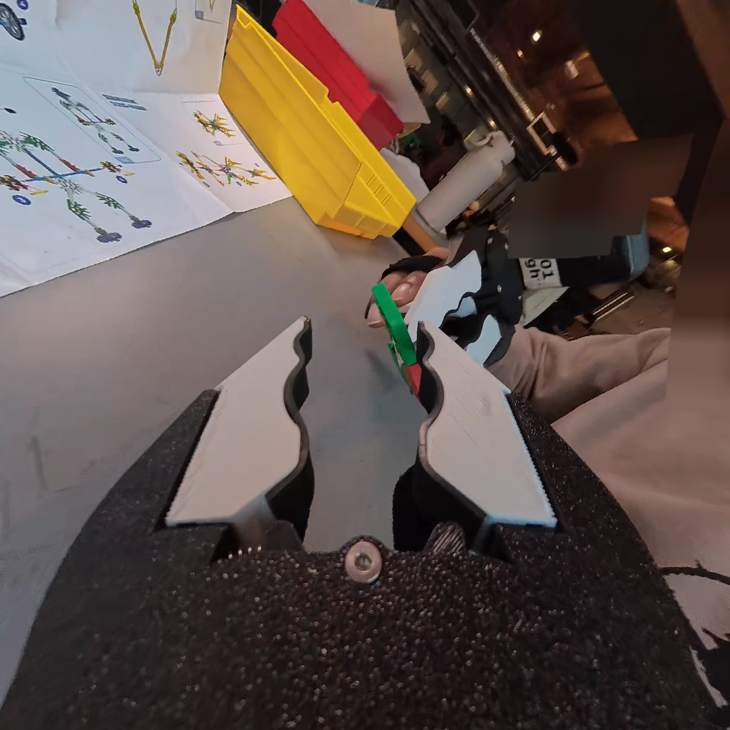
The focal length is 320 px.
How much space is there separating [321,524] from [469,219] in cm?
493.4

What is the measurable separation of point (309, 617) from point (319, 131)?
1.592 feet

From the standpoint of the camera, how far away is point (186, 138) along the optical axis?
0.33 meters

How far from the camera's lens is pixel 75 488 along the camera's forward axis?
12.3 centimetres

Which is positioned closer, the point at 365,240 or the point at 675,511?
the point at 675,511

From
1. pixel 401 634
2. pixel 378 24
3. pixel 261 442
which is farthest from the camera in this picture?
pixel 378 24

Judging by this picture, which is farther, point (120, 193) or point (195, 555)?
point (120, 193)

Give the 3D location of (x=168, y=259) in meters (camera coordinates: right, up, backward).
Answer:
(-0.133, 0.072, -0.220)

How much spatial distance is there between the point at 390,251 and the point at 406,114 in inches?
15.98

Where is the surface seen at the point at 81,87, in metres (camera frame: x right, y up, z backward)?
(-0.229, 0.225, -0.259)

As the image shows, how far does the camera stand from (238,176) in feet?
1.20

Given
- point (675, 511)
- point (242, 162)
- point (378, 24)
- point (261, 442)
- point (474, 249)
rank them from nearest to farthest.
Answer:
point (261, 442) → point (474, 249) → point (675, 511) → point (242, 162) → point (378, 24)

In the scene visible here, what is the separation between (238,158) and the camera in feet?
1.29

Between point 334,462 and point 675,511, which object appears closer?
point 334,462

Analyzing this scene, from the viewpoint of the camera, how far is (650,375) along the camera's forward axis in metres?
0.33

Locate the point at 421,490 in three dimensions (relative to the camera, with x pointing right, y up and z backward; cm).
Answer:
(1.3, -2.9, -7.6)

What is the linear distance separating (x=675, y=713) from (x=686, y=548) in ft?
0.91

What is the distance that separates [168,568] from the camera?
5.6 cm

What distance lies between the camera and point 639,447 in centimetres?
29.2

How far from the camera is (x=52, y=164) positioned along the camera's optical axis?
0.652 feet

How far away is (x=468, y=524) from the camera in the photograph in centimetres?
6.6

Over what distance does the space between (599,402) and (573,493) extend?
35.4 cm

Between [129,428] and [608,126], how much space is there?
6653 mm
